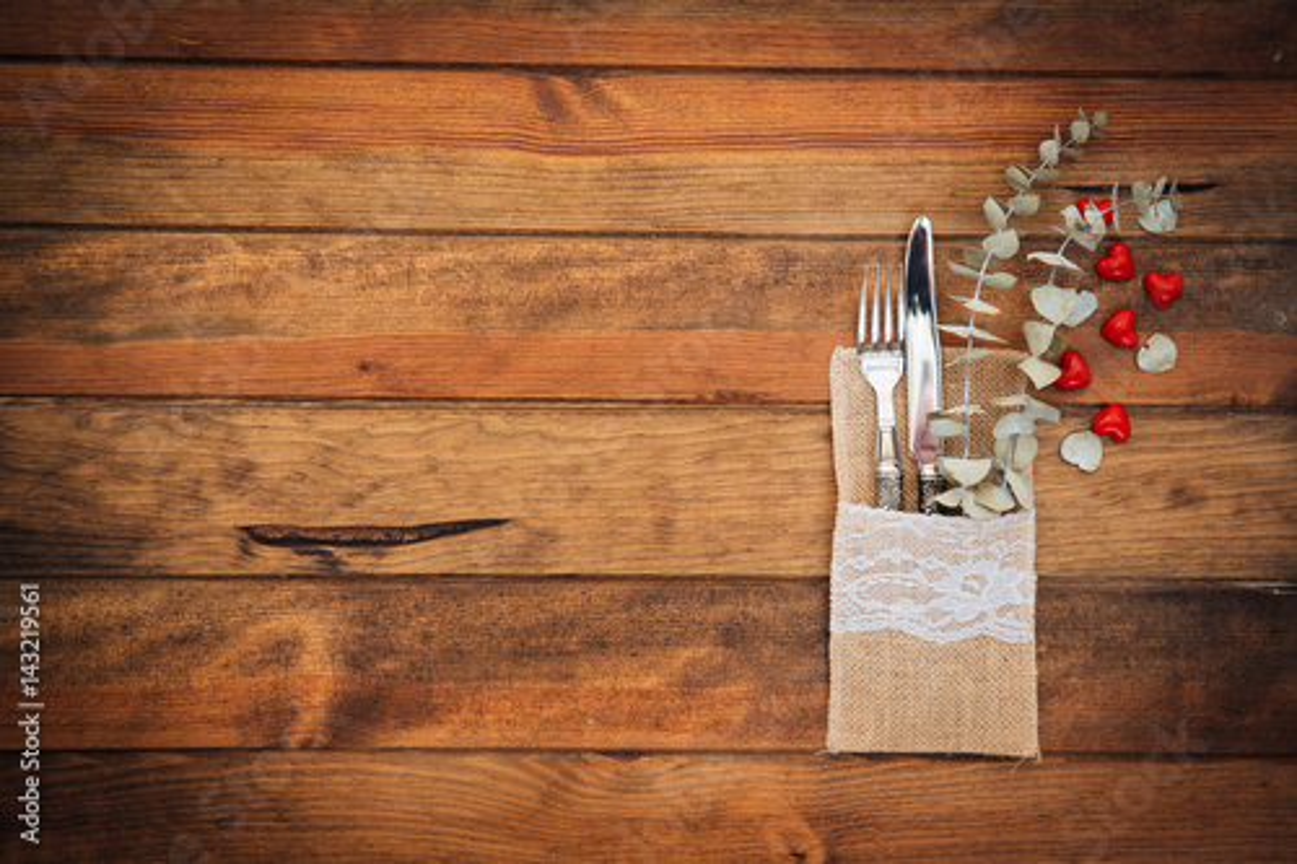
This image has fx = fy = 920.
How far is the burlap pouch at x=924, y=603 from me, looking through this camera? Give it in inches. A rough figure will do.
20 inches
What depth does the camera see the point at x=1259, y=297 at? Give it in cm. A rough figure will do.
52 centimeters
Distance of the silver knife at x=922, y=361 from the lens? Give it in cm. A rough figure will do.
50 centimeters
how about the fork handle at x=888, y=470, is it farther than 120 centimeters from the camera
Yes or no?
No
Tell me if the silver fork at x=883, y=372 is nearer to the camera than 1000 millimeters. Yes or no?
Yes
